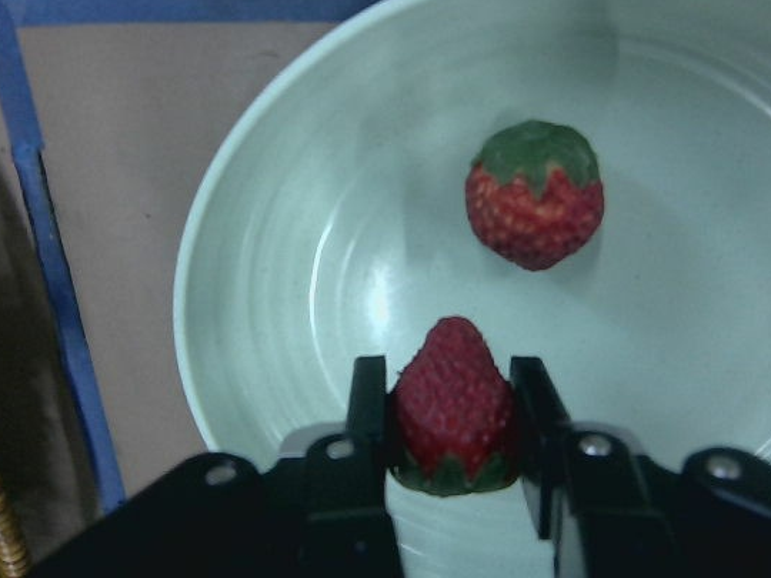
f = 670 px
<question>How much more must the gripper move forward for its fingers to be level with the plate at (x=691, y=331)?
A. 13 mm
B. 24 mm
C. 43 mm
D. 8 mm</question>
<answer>B</answer>
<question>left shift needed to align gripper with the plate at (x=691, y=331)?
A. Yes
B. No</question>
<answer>B</answer>
